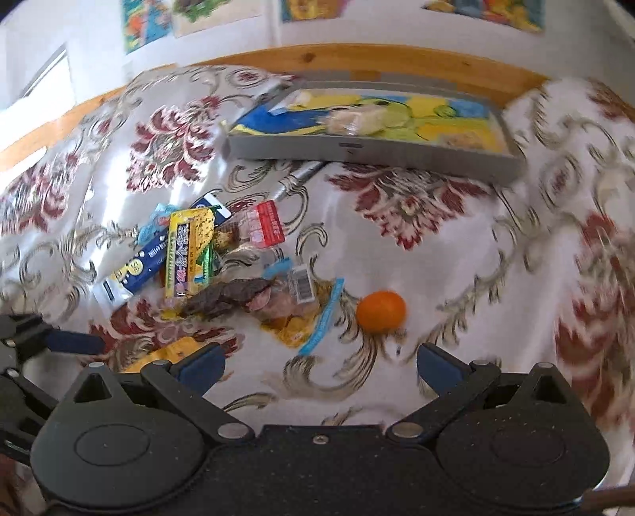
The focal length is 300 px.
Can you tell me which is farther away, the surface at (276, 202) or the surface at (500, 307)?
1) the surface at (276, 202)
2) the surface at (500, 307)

1

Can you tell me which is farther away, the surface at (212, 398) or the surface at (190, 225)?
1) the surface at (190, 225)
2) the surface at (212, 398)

1

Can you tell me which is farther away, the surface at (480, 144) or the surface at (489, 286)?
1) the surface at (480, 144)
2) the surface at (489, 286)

1

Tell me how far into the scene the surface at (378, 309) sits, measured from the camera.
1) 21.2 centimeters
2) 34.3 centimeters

1

